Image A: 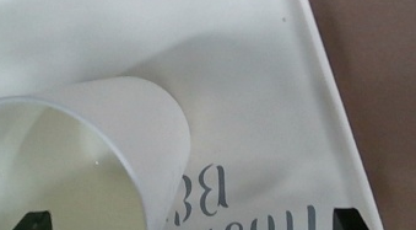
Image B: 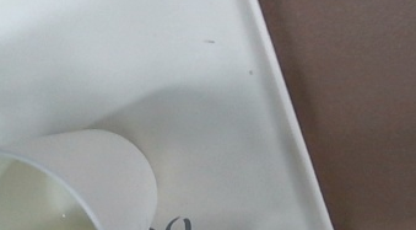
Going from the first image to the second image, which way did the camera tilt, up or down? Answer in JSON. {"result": "up"}
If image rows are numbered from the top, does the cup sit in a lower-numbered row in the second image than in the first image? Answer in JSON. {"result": "no"}
